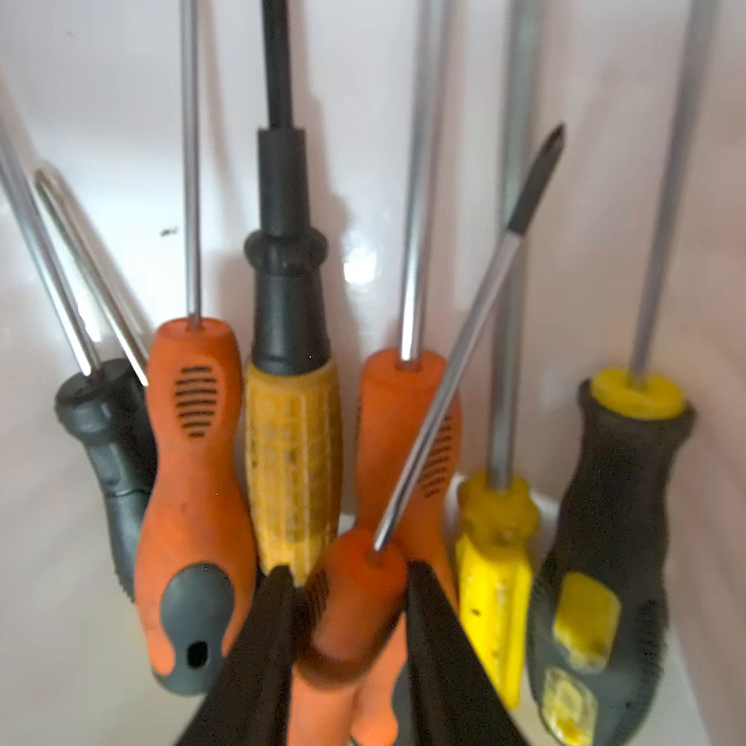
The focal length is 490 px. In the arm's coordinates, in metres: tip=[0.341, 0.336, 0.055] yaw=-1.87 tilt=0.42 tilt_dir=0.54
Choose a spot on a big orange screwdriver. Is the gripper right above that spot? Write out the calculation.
Big orange screwdriver: at (356, 588)
Spot straight below the gripper: (364, 589)
Error right in the image ≈ -0.001 m
Error up in the image ≈ 0.002 m
Image right, in the arm's axes = (cos(yaw), sin(yaw)) = (cos(-1.87), sin(-1.87)) = (-0.295, -0.956)
Image up, in the arm's axes = (-sin(yaw), cos(yaw)) = (0.956, -0.295)
Move = error right * image right + error up * image up = -0.001 * (-0.295, -0.956) + 0.002 * (0.956, -0.295) = (0.002, 0.000) m
Goal = tip + move = (0.341, 0.336) + (0.002, 0.000) = (0.343, 0.336) m
Distance to move = sqrt(0.002^2 + 0.000^2) = 0.002 m
Lined up (within 0.02 m)? 0.002 < 0.02, so yes
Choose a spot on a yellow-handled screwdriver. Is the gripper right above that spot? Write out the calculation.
Yellow-handled screwdriver: at (490, 585)
Spot straight below the gripper: (364, 589)
Error right in the image ≈ 0.023 m
Error up in the image ≈ -0.007 m
Image right, in the arm's axes = (cos(yaw), sin(yaw)) = (cos(-1.87), sin(-1.87)) = (-0.295, -0.956)
Image up, in the arm's axes = (-sin(yaw), cos(yaw)) = (0.956, -0.295)
Move = error right * image right + error up * image up = 0.023 * (-0.295, -0.956) + (-0.007) * (0.956, -0.295) = (-0.013, -0.020) m
Goal = tip + move = (0.341, 0.336) + (-0.013, -0.020) = (0.328, 0.316) m
Distance to move = sqrt((-0.013)^2 + (-0.020)^2) = 0.024 m
Lined up (within 0.02 m)? 0.024 >= 0.02, so no
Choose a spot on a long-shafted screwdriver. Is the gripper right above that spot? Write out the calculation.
Long-shafted screwdriver: at (596, 621)
Spot straight below the gripper: (364, 589)
Error right in the image ≈ 0.044 m
Error up in the image ≈ -0.005 m
Image right, in the arm's axes = (cos(yaw), sin(yaw)) = (cos(-1.87), sin(-1.87)) = (-0.295, -0.956)
Image up, in the arm's axes = (-sin(yaw), cos(yaw)) = (0.956, -0.295)
Move = error right * image right + error up * image up = 0.044 * (-0.295, -0.956) + (-0.005) * (0.956, -0.295) = (-0.018, -0.041) m
Goal = tip + move = (0.341, 0.336) + (-0.018, -0.041) = (0.323, 0.295) m
Distance to move = sqrt((-0.018)^2 + (-0.041)^2) = 0.045 m
Lined up (within 0.02 m)? 0.045 >= 0.02, so no
